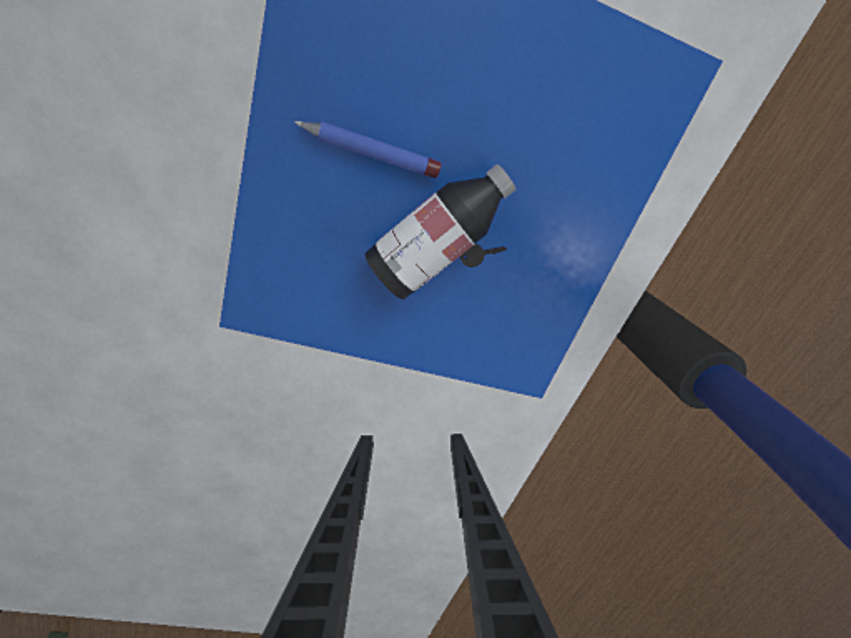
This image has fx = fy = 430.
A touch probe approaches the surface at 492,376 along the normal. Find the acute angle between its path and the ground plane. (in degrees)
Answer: 90 deg
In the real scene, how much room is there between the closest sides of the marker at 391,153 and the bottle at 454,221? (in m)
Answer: 0.011 metres
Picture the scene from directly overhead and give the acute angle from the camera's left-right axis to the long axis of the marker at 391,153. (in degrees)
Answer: 18 deg
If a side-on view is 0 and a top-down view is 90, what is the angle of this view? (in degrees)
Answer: 63 deg
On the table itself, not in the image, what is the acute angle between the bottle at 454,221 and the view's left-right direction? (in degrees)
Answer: 39 deg
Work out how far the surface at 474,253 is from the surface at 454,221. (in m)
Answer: 0.083 metres
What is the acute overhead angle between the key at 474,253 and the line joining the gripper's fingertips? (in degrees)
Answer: 29 deg
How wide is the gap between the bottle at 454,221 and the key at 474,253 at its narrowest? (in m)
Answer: 0.018 metres
